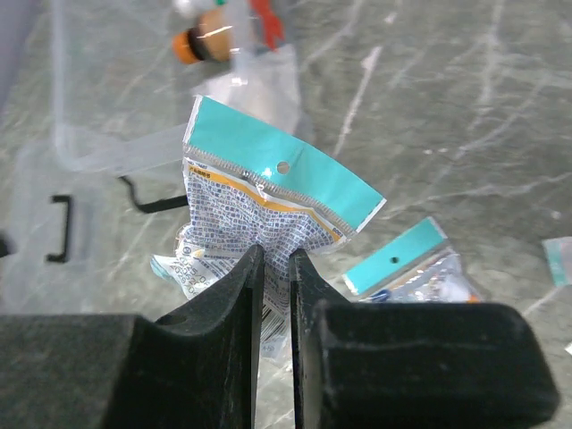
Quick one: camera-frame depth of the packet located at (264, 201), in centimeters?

Approx. 14.3 cm.

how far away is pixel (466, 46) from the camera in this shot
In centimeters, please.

Approx. 26.2 cm.

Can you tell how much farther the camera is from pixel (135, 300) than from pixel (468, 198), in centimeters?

Approx. 12.1 cm.

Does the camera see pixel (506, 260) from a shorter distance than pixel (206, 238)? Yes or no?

No.

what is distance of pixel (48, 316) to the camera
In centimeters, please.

Approx. 3.4 cm.

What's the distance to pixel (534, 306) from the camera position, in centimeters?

Approx. 23.2 cm.

